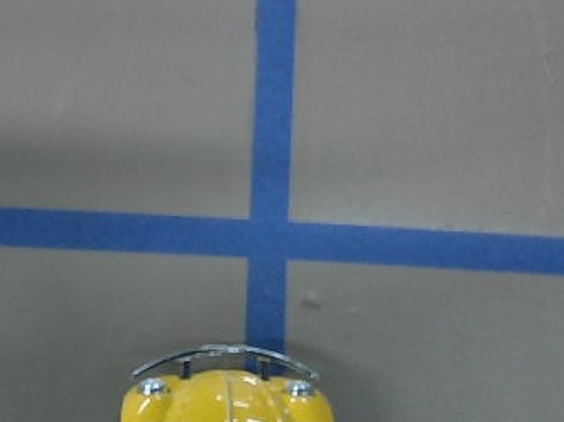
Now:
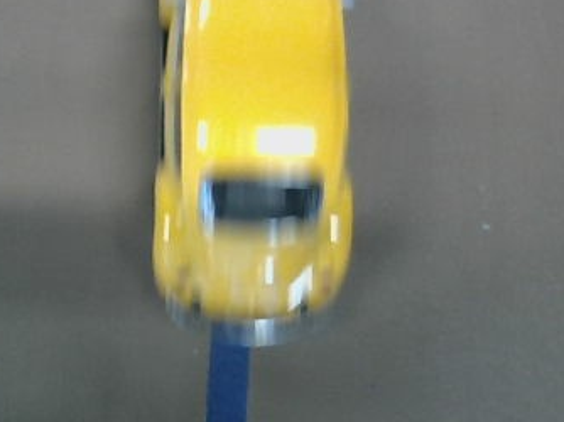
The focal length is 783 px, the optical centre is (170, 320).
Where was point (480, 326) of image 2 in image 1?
out of view
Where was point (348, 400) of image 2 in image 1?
out of view
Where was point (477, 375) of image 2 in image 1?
out of view
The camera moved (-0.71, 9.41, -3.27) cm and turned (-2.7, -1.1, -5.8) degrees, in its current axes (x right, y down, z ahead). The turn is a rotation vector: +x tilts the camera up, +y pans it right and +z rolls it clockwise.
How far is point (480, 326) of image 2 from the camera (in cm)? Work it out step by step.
Same point in image 1: out of view, so can't triangulate
Estimated depth ~ 21.4 cm
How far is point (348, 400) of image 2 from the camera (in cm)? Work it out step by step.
Same point in image 1: out of view, so can't triangulate
Estimated depth ~ 21.1 cm
